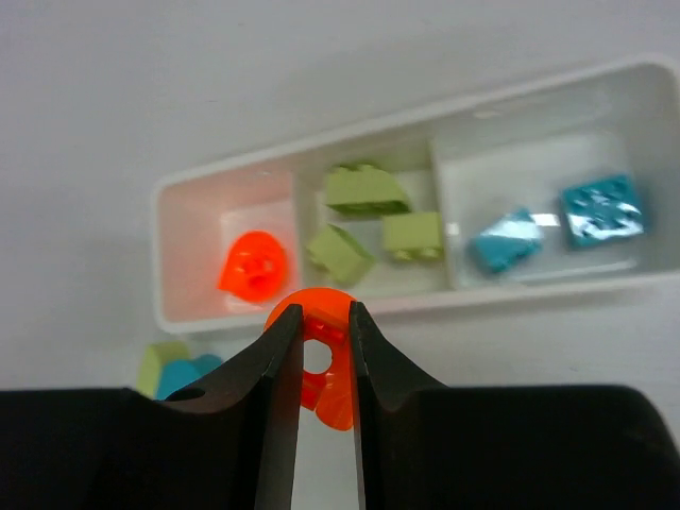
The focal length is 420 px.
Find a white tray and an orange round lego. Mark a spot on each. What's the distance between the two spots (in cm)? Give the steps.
White tray: at (471, 158), depth: about 25.4 cm
Orange round lego: at (253, 275), depth: about 27.6 cm
Gap across the image: about 15.4 cm
Depth gap = 27.6 - 25.4 = 2.2 cm
Straight-line distance = sqrt(gap across the image^2 + depth gap^2) = sqrt(15.4^2 + 2.2^2) = 15.6 cm
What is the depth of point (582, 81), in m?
0.188
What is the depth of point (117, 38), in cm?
37.9
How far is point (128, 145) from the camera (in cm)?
36.1
